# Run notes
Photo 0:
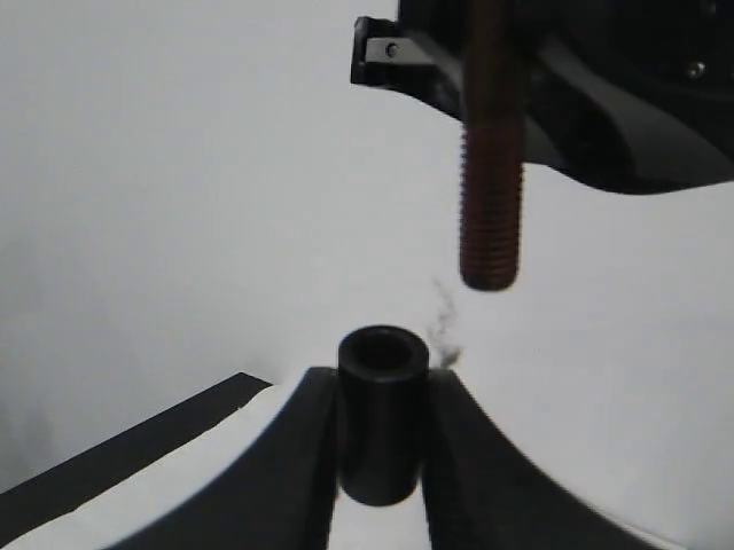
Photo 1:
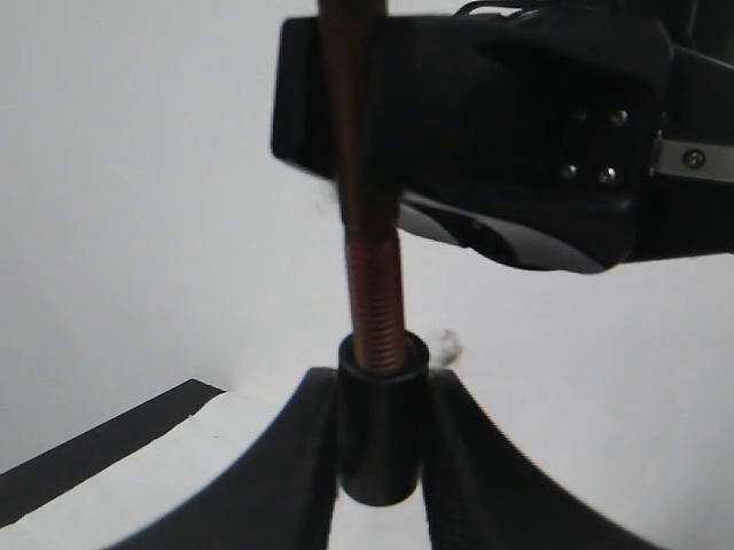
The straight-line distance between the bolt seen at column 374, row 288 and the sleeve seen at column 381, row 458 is 1.3 inches.
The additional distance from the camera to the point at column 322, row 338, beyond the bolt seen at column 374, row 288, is 26.0 inches.
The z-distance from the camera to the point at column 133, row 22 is 28.6 inches.
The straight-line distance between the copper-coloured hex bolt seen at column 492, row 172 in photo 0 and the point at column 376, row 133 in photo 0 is 23.2 inches.
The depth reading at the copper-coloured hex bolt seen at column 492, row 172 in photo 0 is 3.5 inches.
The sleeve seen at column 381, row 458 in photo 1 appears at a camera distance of 4.1 inches.
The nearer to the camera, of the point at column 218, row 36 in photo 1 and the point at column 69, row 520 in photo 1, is the point at column 69, row 520 in photo 1.
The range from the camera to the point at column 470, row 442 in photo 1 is 3.4 inches.
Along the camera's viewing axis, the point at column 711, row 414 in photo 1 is 23.3 inches out.
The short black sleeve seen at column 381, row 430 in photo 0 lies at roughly 4.1 inches from the camera.
